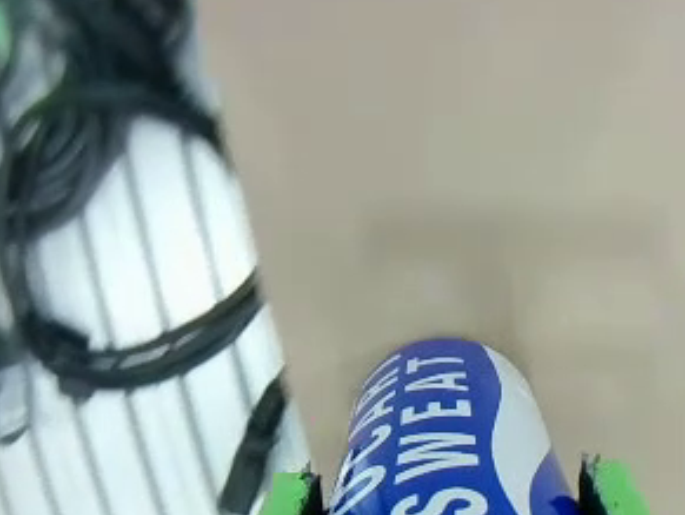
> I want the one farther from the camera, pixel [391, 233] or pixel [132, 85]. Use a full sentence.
Given pixel [391, 233] and pixel [132, 85], the farther one from the lens is pixel [132, 85].
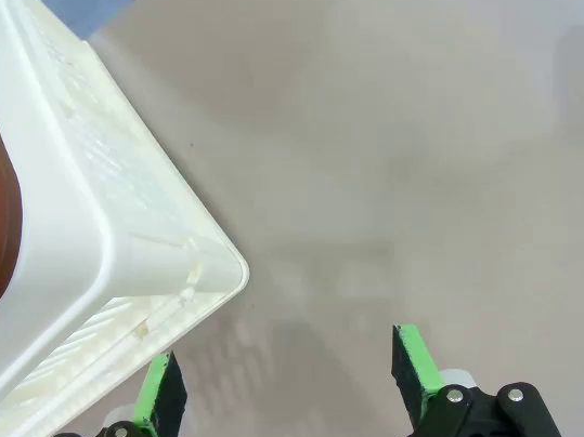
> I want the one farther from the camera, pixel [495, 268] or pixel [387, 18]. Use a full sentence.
Given pixel [495, 268] and pixel [387, 18], the farther one from the lens is pixel [387, 18].
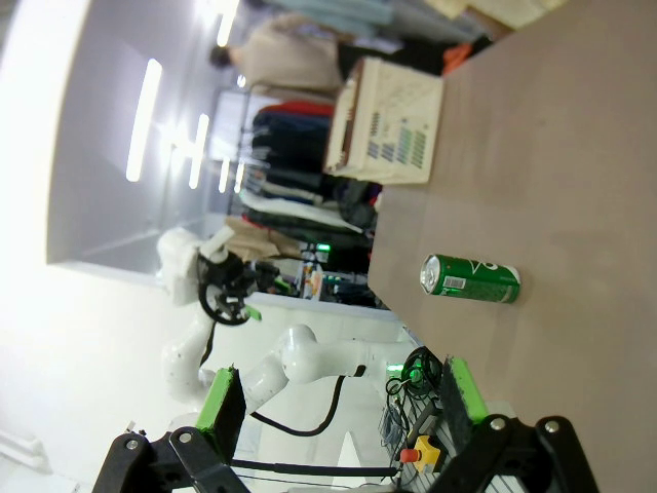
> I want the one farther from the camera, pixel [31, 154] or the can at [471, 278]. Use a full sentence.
Given pixel [31, 154] and the can at [471, 278], the farther one from the lens is pixel [31, 154].
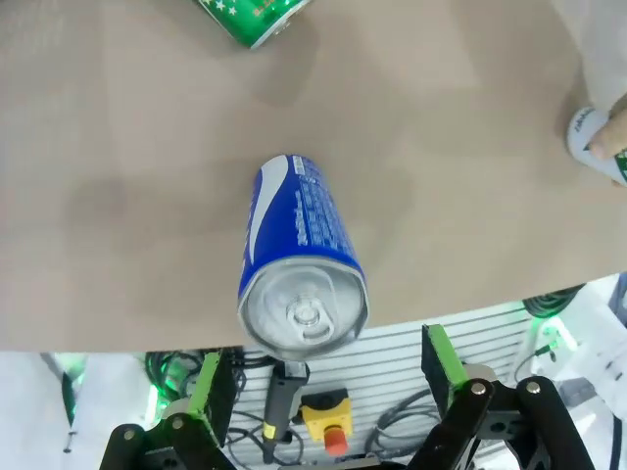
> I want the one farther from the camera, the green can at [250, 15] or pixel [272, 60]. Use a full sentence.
Given the green can at [250, 15] and pixel [272, 60], the farther one from the lens is pixel [272, 60].
